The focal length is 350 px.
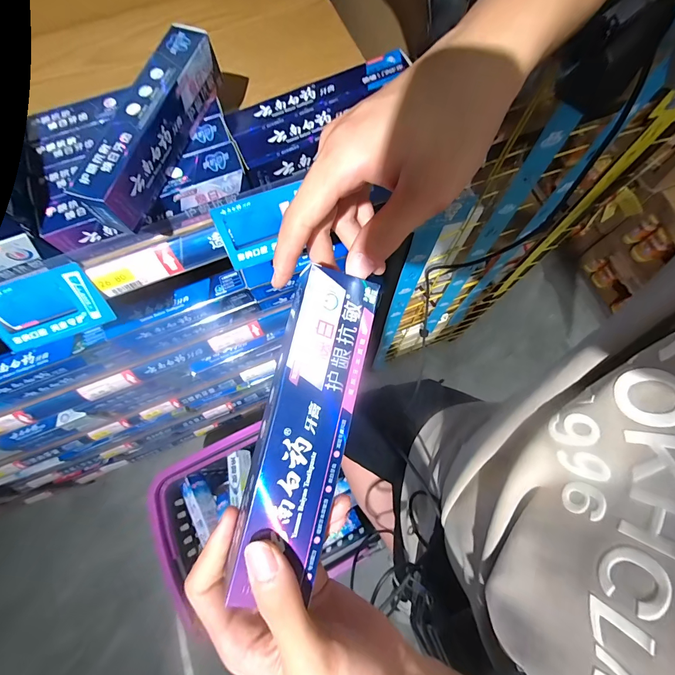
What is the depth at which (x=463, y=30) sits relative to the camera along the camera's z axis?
17.1 centimetres

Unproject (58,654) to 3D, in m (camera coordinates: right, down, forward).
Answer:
(-1.026, 1.166, 1.281)

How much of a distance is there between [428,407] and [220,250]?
1.444 ft

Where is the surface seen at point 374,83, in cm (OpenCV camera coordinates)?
(3.7, -25.8, 35.3)

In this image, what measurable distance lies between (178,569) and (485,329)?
1517 millimetres

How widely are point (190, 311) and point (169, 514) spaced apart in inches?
28.01

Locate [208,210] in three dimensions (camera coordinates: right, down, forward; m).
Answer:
(-0.131, -0.129, 0.353)

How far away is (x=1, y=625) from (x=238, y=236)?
1.83m

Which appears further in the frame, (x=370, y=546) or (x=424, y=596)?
(x=370, y=546)

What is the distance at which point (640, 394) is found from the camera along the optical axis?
0.647 ft

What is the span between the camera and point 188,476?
3.312 feet

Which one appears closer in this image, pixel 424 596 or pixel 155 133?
pixel 155 133

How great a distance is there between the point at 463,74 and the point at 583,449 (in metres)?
0.23

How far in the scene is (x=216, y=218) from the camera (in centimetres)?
36.2

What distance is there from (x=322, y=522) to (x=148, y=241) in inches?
12.47

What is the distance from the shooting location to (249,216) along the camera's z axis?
0.37m

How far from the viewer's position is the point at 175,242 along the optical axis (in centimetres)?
36.7

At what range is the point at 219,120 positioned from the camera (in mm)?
343

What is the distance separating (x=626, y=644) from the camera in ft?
0.57

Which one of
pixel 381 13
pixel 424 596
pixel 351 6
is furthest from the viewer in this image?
pixel 351 6

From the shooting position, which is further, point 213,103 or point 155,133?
point 213,103

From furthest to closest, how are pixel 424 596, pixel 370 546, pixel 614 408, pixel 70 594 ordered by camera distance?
pixel 70 594 → pixel 370 546 → pixel 424 596 → pixel 614 408

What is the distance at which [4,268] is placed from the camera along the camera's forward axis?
1.060 feet
